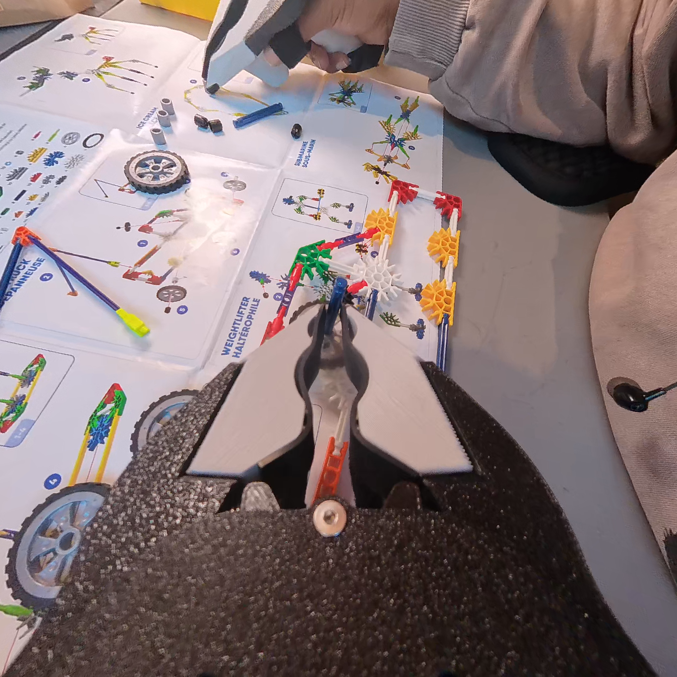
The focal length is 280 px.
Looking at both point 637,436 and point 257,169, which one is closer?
point 637,436

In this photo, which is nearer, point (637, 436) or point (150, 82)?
point (637, 436)

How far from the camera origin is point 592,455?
0.173 meters

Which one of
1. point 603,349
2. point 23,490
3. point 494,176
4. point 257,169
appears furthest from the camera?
point 494,176

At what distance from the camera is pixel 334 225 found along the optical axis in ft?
0.758

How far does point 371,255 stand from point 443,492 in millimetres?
174

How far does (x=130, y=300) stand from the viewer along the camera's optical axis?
0.601ft

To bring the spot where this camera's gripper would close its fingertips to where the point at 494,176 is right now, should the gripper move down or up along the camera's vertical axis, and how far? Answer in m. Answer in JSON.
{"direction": "up", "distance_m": 0.146}

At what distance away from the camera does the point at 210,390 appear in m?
0.086

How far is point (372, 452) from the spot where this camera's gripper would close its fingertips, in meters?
0.094

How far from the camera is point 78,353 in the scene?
16.5 centimetres

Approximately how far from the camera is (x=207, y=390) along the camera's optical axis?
0.085 meters

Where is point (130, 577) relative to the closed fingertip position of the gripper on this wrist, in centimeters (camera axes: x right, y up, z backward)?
(-3.3, -5.3, 10.7)

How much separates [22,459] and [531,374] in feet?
0.963

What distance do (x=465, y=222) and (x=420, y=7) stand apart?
0.652 ft

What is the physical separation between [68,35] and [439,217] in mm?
435

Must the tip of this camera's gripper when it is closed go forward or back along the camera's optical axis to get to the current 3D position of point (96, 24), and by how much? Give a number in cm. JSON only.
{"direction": "forward", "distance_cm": 16.3}

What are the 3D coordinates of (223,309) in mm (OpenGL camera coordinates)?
(-77, 19, -188)

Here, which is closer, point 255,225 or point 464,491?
point 464,491

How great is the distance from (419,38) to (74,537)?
44.5 centimetres

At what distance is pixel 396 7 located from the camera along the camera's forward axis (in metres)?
0.259

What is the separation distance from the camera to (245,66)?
0.258 meters

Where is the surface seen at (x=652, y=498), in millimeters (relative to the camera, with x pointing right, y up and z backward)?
(176, -89, -159)

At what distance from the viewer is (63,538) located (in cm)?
12.5

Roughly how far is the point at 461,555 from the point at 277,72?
384 mm

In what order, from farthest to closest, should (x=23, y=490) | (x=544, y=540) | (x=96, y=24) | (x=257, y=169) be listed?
(x=96, y=24) > (x=257, y=169) > (x=23, y=490) > (x=544, y=540)

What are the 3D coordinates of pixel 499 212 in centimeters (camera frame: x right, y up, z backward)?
(14.7, 11.5, -26.0)
